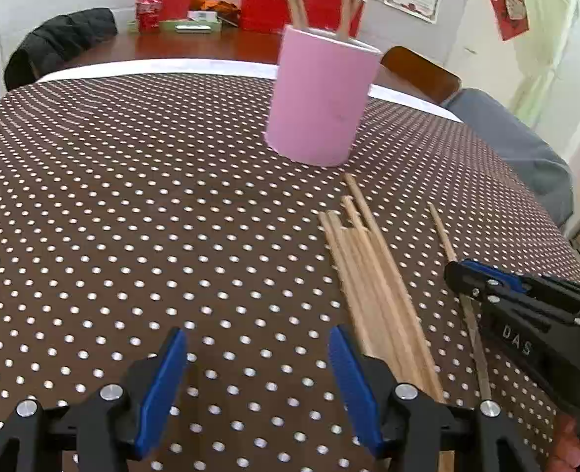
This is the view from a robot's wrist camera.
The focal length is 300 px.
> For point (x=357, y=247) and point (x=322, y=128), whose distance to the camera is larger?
When point (x=357, y=247) and point (x=322, y=128) are compared by camera distance, the farther is point (x=322, y=128).
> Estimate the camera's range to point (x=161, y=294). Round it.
The depth of point (x=161, y=294) is 14 cm.
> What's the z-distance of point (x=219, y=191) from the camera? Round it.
The estimated depth of point (x=219, y=191) from the camera is 21 cm.
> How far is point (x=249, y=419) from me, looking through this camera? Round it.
The camera is separated from point (x=249, y=419) by 11 cm.
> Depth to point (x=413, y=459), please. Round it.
Point (x=413, y=459) sits 5 cm from the camera.
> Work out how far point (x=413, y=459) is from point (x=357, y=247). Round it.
The 3D distance between point (x=413, y=459) and point (x=357, y=247) comes to 15 cm.
